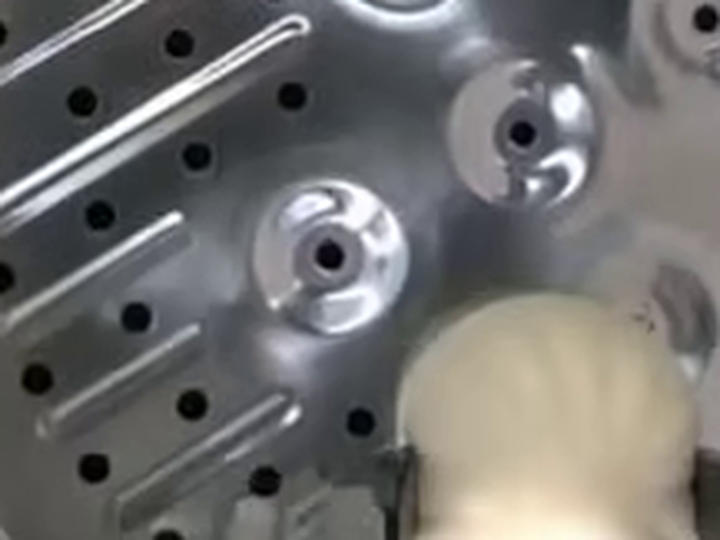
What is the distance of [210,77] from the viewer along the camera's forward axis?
0.248 meters

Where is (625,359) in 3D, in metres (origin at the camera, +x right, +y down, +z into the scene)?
(0.058, 0.019, 0.231)

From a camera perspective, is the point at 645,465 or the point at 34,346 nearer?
the point at 645,465

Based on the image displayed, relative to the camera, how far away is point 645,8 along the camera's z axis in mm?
242

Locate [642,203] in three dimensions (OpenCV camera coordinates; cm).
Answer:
(6.5, -1.5, 24.2)

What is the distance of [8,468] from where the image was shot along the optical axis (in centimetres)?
25.0

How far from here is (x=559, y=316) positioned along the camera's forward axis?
0.237m

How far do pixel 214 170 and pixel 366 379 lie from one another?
0.058 meters

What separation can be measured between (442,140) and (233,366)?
0.068 metres

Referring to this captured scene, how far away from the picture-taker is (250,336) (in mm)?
248

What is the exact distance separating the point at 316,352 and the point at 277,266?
21 millimetres

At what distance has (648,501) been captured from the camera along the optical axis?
0.740 ft

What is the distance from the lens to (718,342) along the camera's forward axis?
242mm

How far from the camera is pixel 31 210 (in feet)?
0.821

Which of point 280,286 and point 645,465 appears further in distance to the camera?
point 280,286

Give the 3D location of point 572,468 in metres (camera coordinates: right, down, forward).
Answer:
(0.045, 0.042, 0.227)

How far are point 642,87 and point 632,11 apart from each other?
0.058 ft

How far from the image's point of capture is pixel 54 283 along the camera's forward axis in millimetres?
250

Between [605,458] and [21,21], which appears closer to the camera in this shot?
[605,458]

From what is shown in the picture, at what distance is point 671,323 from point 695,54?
0.204ft

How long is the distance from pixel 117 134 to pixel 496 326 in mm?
94
